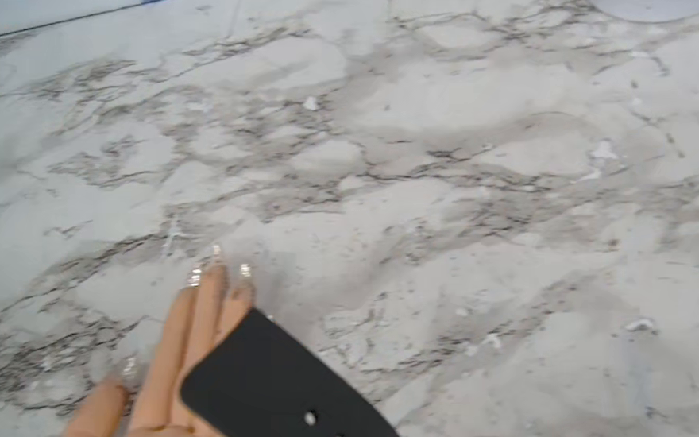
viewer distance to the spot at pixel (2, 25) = 22.5 inches
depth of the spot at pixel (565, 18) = 13.2 inches
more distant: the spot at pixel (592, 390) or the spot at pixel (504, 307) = the spot at pixel (504, 307)
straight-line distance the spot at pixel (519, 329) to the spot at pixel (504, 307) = 0.5 inches
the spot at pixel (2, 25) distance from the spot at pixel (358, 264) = 19.0 inches
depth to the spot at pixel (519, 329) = 8.9 inches
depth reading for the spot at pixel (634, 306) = 8.5 inches
